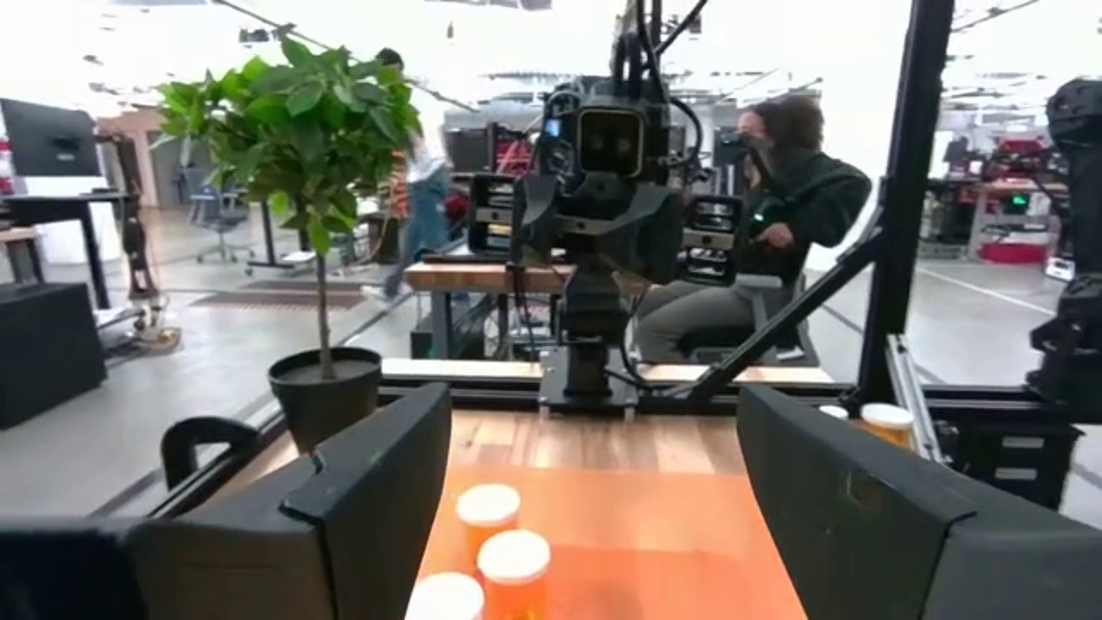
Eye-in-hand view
- width (the bottle cap at pixel (x=513, y=553)): 5 centimetres
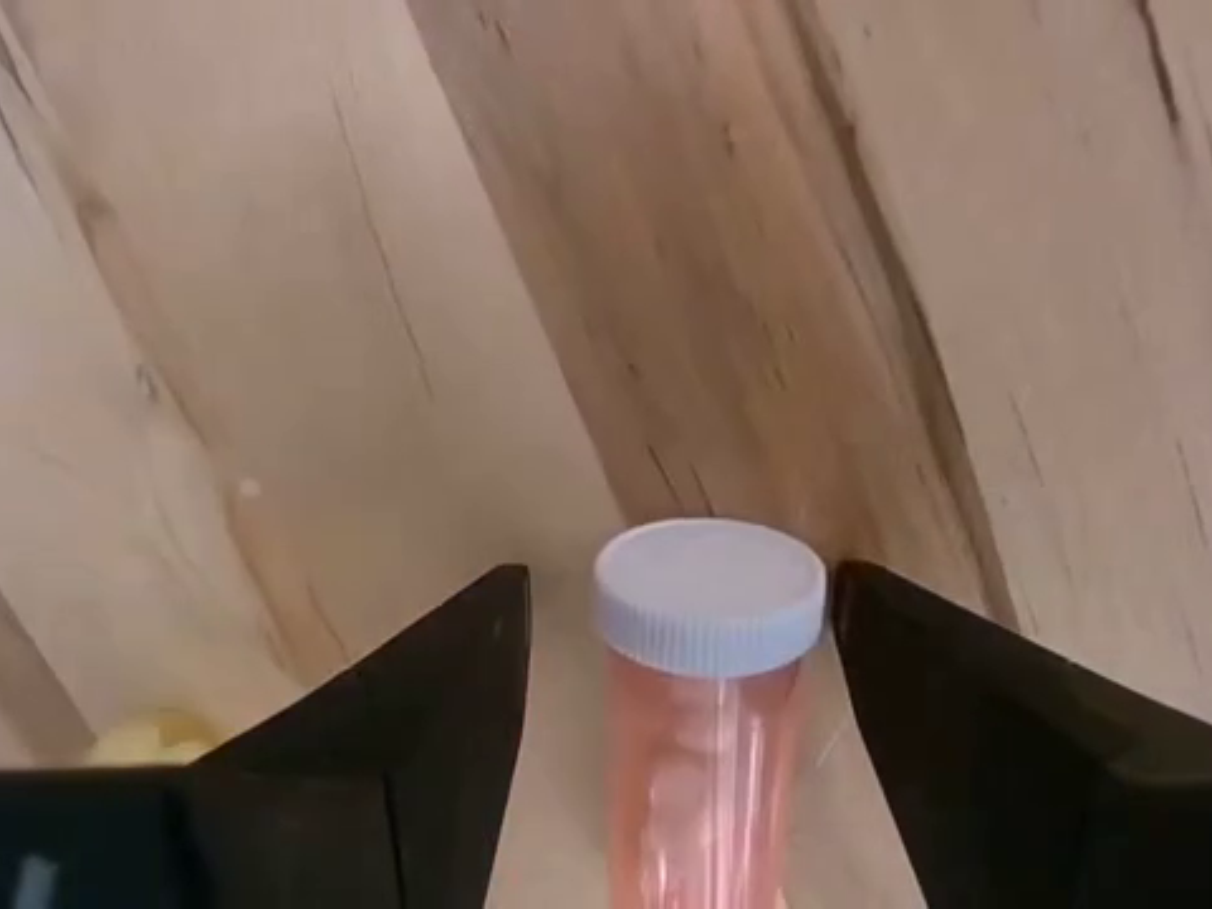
- width (the white cap): 3 centimetres
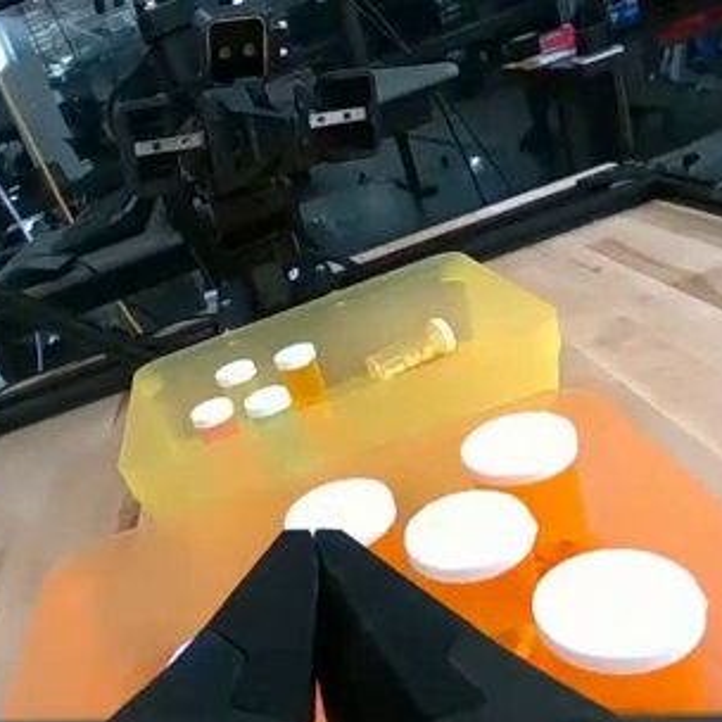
- width (the round white cap at pixel (x=521, y=450)): 4 centimetres
